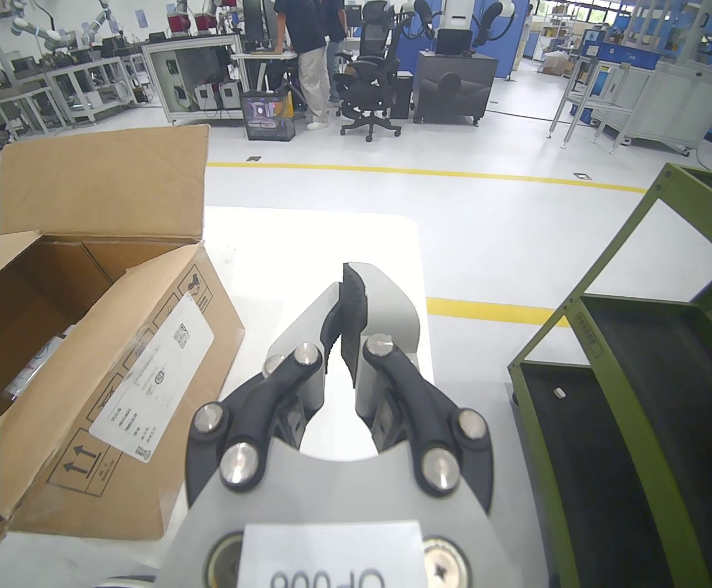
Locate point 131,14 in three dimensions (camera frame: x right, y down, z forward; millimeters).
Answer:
(-3422, -4437, 3907)

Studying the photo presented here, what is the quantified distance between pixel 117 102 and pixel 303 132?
325.2 cm

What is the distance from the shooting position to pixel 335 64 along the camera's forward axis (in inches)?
120.33

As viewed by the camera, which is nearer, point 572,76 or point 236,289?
point 236,289

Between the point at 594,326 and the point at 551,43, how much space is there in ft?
22.854

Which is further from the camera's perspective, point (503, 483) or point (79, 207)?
point (503, 483)

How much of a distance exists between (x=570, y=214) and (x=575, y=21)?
5379mm

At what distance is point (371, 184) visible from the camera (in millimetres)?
1985

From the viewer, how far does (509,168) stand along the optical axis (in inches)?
82.99

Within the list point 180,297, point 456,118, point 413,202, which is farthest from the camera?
point 456,118

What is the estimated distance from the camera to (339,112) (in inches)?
126.72

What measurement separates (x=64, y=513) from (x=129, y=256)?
224 mm

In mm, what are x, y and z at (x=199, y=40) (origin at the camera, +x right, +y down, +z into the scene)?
(-1451, -2521, 2590)

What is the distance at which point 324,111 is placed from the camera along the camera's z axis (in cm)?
284.5

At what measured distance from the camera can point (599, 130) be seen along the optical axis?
8.150ft

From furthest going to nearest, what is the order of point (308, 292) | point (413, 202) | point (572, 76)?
point (572, 76), point (413, 202), point (308, 292)

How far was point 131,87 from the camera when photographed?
3843mm

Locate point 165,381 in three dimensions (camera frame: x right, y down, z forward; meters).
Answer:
(-0.154, 0.084, 0.232)

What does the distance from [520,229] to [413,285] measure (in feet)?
4.994

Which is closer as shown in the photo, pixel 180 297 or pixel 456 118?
pixel 180 297

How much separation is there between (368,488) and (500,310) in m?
1.308

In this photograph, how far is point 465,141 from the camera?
2.524 metres

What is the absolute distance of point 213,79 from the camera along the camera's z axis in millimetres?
2921
